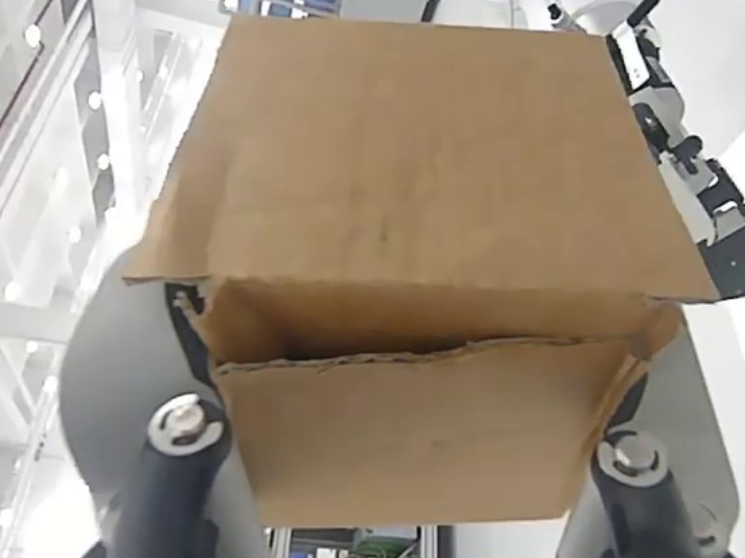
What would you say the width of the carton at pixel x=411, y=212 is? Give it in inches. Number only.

3.3

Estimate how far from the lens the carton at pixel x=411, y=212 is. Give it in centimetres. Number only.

9.7

